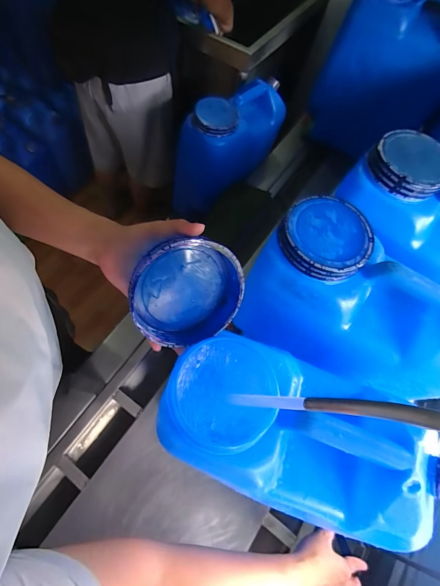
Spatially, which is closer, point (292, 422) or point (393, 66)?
point (292, 422)

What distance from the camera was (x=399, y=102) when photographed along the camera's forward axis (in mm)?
933

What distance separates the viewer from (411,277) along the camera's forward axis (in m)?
0.430

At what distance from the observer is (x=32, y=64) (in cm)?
133.6

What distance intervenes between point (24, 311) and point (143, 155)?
3.511ft

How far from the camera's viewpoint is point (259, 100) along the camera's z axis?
902 millimetres

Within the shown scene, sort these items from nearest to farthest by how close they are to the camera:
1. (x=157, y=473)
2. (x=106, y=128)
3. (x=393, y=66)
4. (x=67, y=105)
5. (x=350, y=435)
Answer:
(x=350, y=435) < (x=157, y=473) < (x=393, y=66) < (x=106, y=128) < (x=67, y=105)

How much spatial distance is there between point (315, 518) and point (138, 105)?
113.9cm

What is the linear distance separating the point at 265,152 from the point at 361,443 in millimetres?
968

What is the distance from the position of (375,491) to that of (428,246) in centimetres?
39.3

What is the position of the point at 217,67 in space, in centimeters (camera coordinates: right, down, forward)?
(-2.1, -69.9, 96.6)

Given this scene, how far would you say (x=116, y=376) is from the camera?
717mm

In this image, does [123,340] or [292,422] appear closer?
[292,422]

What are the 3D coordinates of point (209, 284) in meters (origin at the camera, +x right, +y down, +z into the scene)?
(-0.016, -0.010, 0.355)

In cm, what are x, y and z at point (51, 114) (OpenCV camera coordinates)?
(-79.0, -82.4, 134.5)

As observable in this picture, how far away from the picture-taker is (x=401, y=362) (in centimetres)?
45.6

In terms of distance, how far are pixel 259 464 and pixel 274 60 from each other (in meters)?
1.162

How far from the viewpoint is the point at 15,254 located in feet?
0.845

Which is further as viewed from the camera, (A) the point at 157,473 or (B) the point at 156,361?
(B) the point at 156,361

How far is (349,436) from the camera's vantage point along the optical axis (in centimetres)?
33.0

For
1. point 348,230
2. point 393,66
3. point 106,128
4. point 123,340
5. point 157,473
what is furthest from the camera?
point 106,128

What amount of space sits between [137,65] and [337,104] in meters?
0.815

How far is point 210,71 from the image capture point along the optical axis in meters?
0.989
